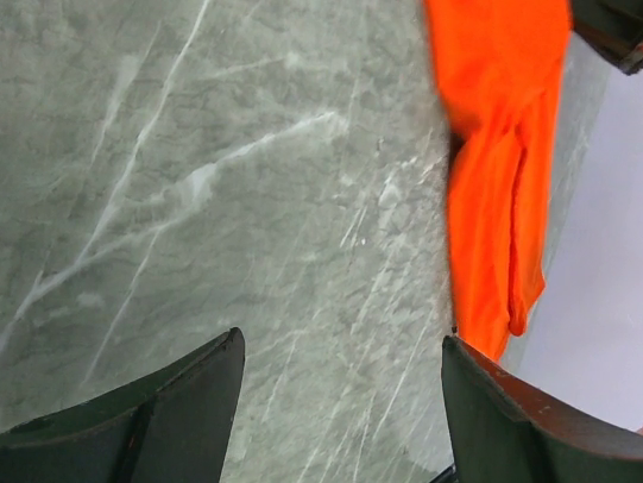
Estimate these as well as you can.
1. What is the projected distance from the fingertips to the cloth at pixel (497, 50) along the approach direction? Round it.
Approx. 24 centimeters.
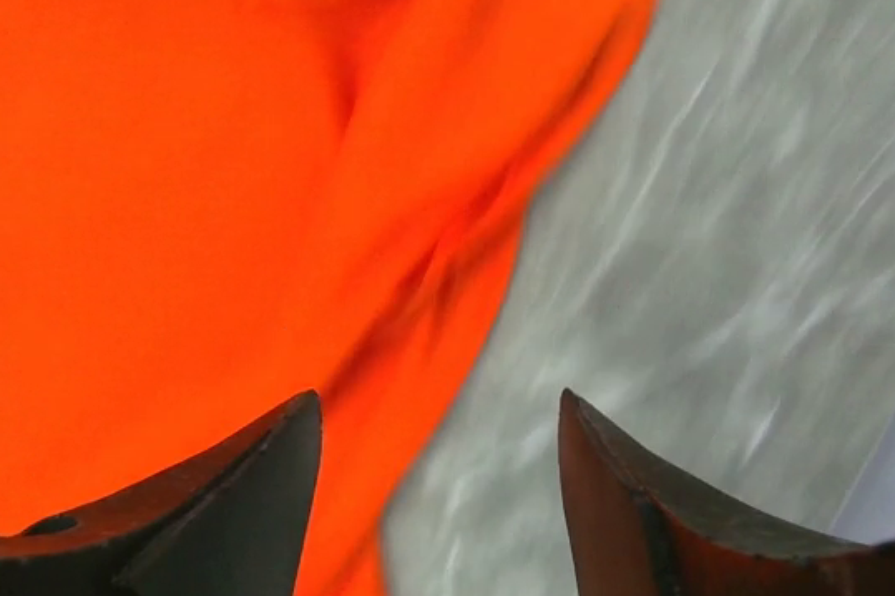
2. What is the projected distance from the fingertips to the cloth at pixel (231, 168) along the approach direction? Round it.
Approx. 14 centimeters.
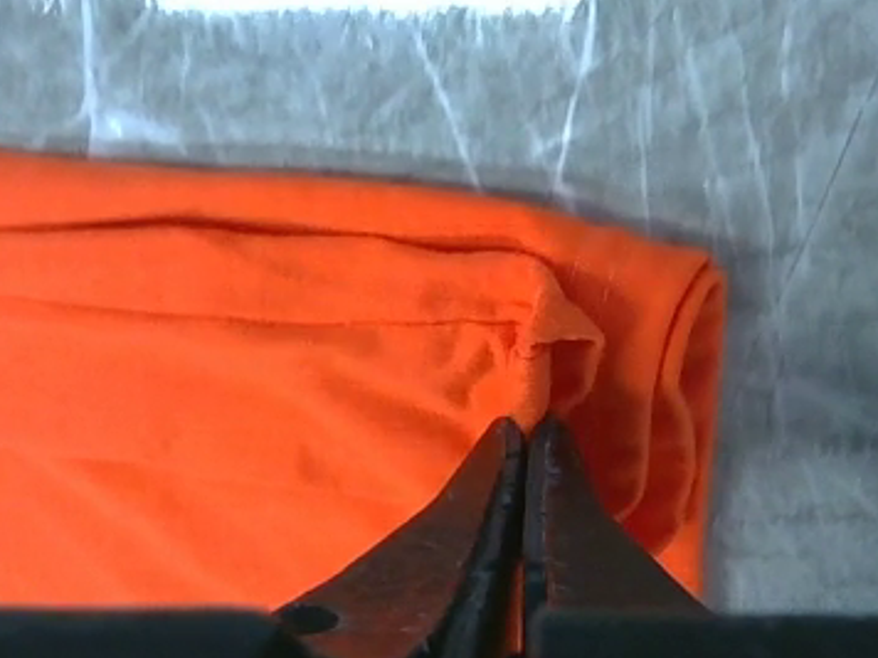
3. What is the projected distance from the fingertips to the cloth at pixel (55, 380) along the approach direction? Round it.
Approx. 4 centimeters.
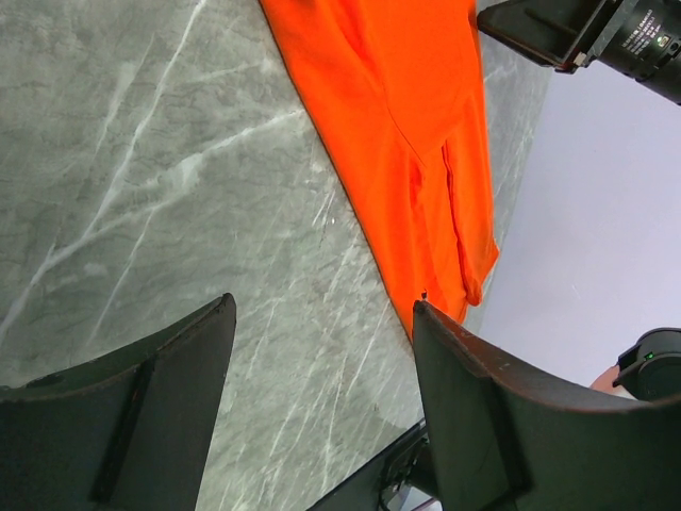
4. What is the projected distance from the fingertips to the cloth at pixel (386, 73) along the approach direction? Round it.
Approx. 18 centimeters.
